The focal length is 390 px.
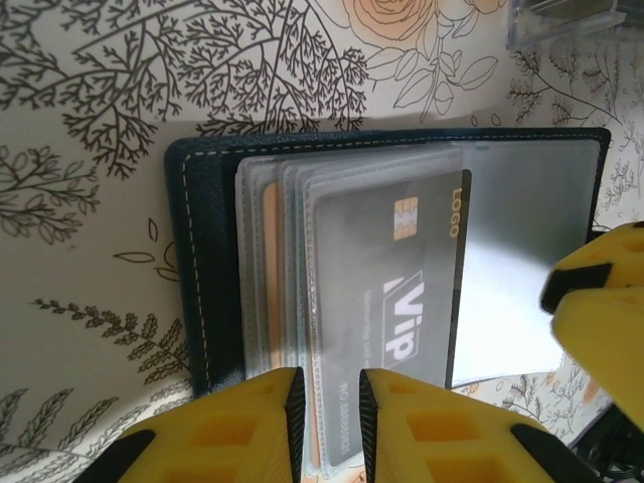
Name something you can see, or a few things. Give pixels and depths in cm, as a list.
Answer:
- grey VIP credit card (392, 272): 10.9 cm

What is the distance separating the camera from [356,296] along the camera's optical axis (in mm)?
104

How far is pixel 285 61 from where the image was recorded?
9.0 centimetres

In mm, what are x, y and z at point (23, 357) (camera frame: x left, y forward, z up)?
(59, 76, -23)

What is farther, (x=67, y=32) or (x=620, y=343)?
(x=620, y=343)

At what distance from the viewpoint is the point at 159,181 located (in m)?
0.082

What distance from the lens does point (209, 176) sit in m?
0.084

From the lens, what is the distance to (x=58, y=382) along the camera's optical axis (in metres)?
0.081

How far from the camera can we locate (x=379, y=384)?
0.081 metres

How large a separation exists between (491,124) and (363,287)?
0.272 feet

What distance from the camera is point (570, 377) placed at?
278 millimetres

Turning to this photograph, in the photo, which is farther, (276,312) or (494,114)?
(494,114)

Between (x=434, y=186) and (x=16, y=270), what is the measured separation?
0.098 meters

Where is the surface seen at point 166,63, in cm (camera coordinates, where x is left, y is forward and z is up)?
(3.1, 7.6, 3.5)

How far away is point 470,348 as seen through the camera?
0.148m

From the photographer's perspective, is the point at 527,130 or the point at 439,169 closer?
the point at 439,169

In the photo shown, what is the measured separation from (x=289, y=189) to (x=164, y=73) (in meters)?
0.034

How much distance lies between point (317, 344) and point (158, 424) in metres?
0.044
